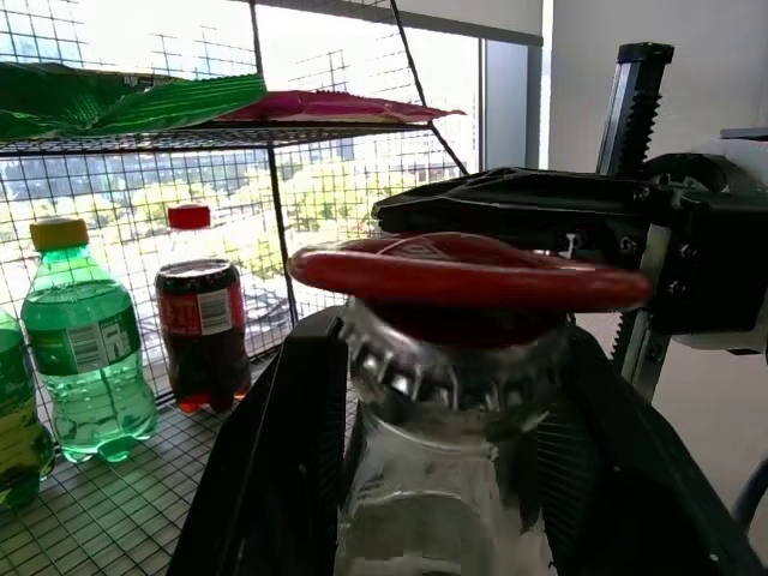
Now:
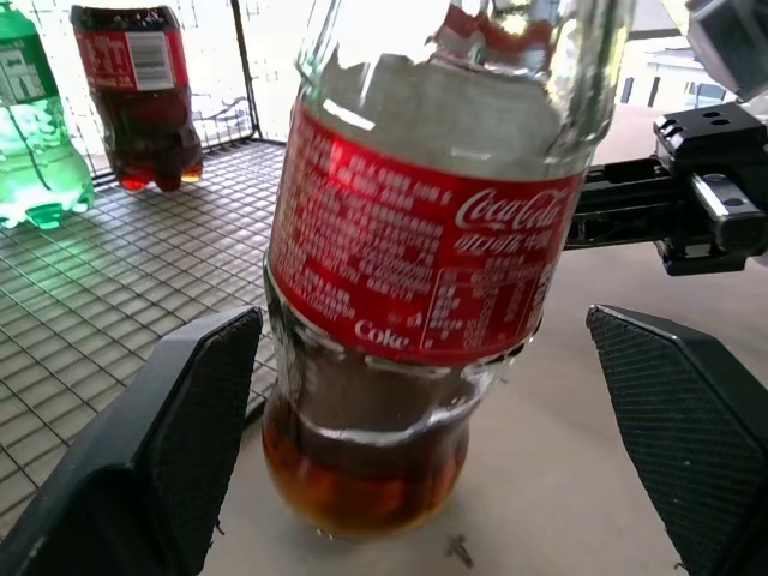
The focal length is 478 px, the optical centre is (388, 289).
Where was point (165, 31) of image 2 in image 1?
[228, 288]
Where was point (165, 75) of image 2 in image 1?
[225, 320]
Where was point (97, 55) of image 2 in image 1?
[173, 311]
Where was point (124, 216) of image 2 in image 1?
[183, 443]
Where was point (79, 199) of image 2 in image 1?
[146, 430]
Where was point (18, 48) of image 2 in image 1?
[117, 322]
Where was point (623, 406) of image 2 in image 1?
on the gripper
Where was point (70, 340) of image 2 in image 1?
out of view
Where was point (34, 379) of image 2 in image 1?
out of view
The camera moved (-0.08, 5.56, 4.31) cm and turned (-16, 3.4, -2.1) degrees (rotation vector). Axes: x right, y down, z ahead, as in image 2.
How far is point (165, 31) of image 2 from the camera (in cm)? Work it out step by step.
Match in image 1: (228, 288)
Lens distortion: small
Corrected for the turn = (228, 288) rotated by (16, -3.4, 2.1) degrees = (191, 142)
Shift in y = 142 - 31 = 111 px
Pixels from centre = 142 - 289 = -147 px
Depth = (focal length · move down - pixels from centre · move ahead) / shift = (478 · 5.56 - (-147) · 4.31) / 111 = (2657.68 - (-633.57)) / 111 = 3291.25 / 111 = 29.7 cm
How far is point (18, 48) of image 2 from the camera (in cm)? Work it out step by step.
Match in image 1: (117, 322)
Lens distortion: small
Corrected for the turn = (117, 322) rotated by (16, -3.4, 2.1) degrees = (72, 174)
Shift in y = 174 - 48 = 126 px
Pixels from centre = 174 - 289 = -115 px
Depth = (focal length · move down - pixels from centre · move ahead) / shift = (478 · 5.56 - (-115) · 4.31) / 126 = (2657.68 - (-495.65)) / 126 = 3153.33 / 126 = 25.0 cm
